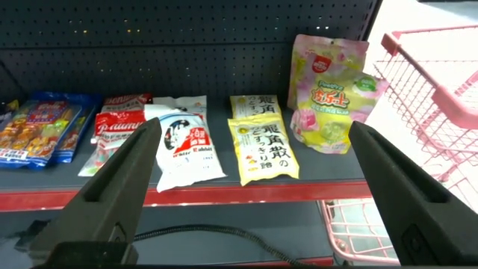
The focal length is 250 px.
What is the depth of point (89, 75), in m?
0.619
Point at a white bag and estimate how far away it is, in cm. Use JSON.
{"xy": [183, 142], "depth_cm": 51.1}
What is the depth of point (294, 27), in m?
0.561
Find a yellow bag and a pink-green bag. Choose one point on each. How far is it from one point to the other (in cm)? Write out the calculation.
Yellow bag: pixel (261, 149), depth ≈ 53.7 cm
Pink-green bag: pixel (328, 97), depth ≈ 49.9 cm
Gap in the image plane ≈ 17.2 cm
Depth gap = 53.7 − 49.9 = 3.8 cm
Total distance = √(gap in the image plane² + depth gap²) = √(17.2² + 3.8²) = 17.6 cm
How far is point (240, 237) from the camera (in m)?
0.809
